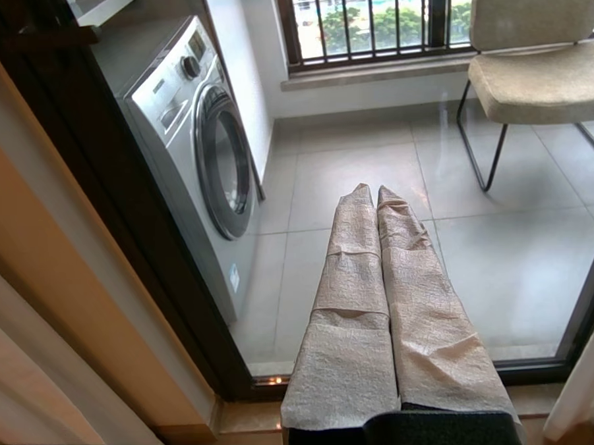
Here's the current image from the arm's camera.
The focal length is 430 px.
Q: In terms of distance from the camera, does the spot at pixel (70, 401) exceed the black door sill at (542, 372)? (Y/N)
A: N
